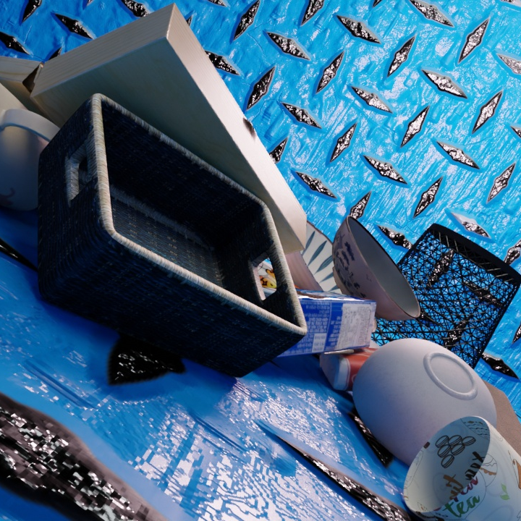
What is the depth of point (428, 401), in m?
0.581
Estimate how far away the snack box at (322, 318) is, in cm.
65.2
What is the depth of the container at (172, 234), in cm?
47.8
